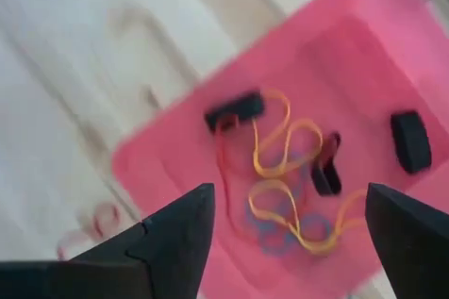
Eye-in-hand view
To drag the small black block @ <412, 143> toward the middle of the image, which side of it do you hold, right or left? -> Left
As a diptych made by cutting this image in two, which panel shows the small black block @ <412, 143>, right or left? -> Right
